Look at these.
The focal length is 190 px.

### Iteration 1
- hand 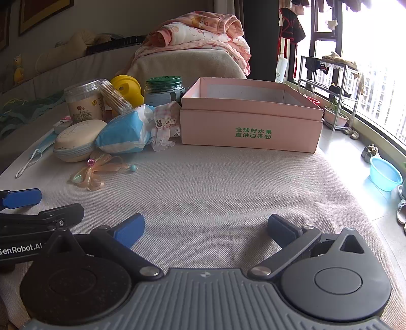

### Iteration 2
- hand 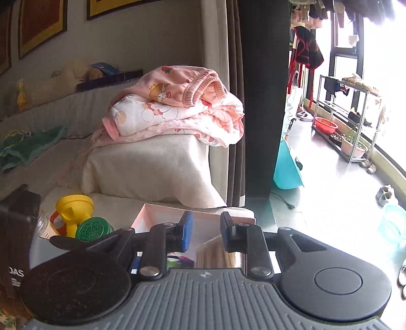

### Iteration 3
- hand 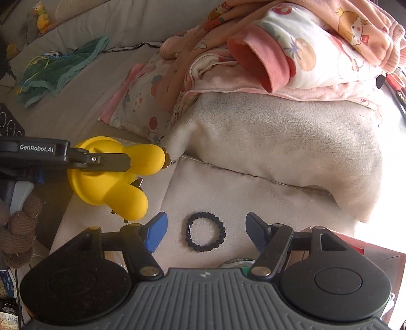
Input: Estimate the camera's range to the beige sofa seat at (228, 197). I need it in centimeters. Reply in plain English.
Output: From where the picture was taken, the beige sofa seat at (228, 197) is about 27 cm away.
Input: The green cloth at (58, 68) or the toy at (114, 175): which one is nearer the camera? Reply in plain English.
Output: When the green cloth at (58, 68) and the toy at (114, 175) are compared by distance to the camera, the closer is the toy.
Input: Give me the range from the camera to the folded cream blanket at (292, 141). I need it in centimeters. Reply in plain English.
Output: The folded cream blanket at (292, 141) is at a depth of 19 cm.
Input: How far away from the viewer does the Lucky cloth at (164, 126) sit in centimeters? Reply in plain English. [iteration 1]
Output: Looking through the camera, the Lucky cloth at (164, 126) is about 25 cm away.
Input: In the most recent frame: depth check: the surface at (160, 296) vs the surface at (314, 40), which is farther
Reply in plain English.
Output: From the camera's viewpoint, the farther of the surface at (160, 296) and the surface at (314, 40) is the surface at (314, 40).
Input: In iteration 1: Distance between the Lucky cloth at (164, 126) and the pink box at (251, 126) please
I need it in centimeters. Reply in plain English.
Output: The Lucky cloth at (164, 126) and the pink box at (251, 126) are 12 cm apart.
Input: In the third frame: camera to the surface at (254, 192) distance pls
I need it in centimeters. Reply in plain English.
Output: The depth of the surface at (254, 192) is 27 cm.
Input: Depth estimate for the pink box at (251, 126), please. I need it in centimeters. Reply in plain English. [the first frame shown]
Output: The pink box at (251, 126) has a depth from the camera of 24 cm.
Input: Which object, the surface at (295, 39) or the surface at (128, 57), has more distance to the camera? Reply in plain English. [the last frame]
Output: Looking at the surface at (295, 39) and the surface at (128, 57), the one further back is the surface at (128, 57).
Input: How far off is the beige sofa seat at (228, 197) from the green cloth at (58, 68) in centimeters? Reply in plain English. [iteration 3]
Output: The direct distance between the green cloth at (58, 68) and the beige sofa seat at (228, 197) works out to 97 cm.
